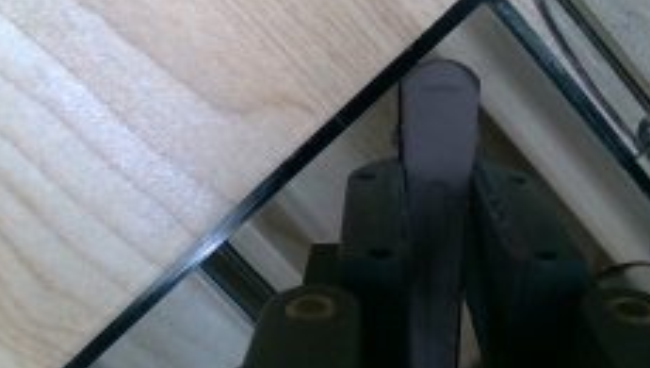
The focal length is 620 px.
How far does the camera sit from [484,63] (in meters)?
0.120

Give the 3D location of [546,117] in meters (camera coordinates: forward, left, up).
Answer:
(0.120, -0.045, 0.013)

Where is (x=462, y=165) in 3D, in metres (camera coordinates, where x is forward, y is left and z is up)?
(0.091, -0.021, 0.003)

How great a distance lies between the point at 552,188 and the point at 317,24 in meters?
0.058

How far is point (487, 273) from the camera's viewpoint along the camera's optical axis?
0.086 meters

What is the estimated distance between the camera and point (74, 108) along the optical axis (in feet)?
0.424

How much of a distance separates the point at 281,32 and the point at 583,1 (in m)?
0.060

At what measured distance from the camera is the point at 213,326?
135 millimetres

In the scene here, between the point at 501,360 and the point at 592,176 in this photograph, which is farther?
the point at 592,176

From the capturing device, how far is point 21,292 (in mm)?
138

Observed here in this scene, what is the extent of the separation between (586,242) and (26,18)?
0.400 feet

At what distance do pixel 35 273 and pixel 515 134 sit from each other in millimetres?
105

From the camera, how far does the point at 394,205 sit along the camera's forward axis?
8.6 cm

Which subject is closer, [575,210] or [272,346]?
[272,346]

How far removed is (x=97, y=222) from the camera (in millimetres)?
133

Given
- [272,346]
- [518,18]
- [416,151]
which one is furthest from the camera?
[518,18]

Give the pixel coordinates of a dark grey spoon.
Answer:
[430,278]

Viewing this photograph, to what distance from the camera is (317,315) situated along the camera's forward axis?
0.071 metres
